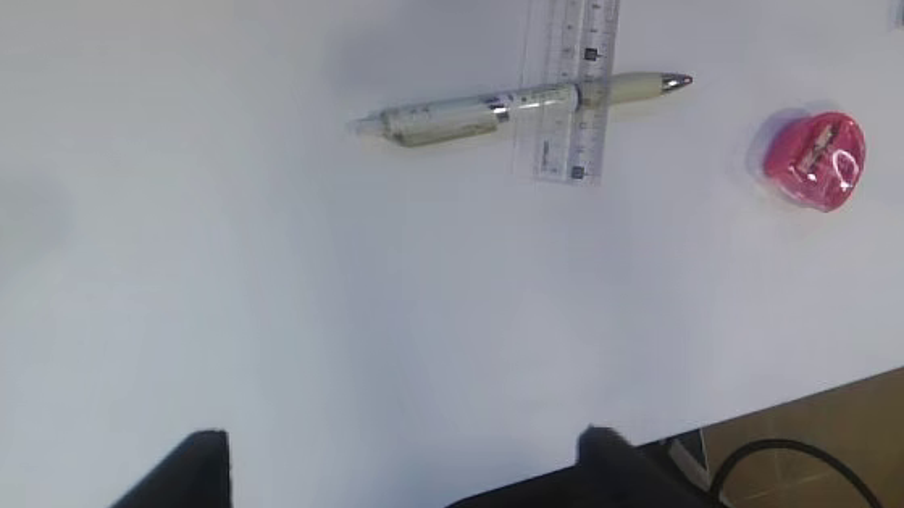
By my estimate, the ruler is 34.4 cm from the camera.
The photo places the pen at a depth of 33.7 cm.
The pink sharpener has a depth from the camera of 35.2 cm.
The true width of the pink sharpener is 4.0 cm.
